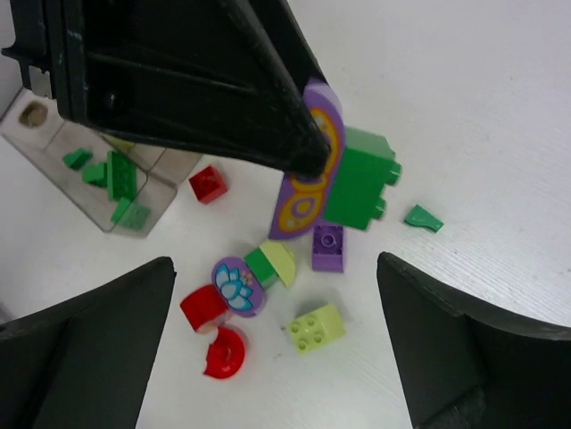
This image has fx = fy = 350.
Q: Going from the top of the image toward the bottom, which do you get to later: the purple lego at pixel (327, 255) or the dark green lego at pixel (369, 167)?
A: the purple lego
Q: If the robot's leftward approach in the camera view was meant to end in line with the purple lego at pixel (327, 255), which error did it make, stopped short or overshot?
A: overshot
